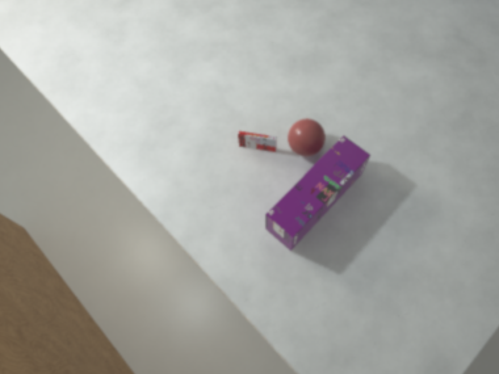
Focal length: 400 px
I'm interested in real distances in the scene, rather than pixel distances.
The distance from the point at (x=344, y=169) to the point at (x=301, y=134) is 0.083 metres.
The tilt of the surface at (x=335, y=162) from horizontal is 0°.
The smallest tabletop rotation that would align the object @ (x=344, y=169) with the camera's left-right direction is 46°.
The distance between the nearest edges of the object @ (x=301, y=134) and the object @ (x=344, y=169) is 0.018 metres.
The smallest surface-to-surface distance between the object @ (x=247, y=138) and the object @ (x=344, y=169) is 0.074 metres.
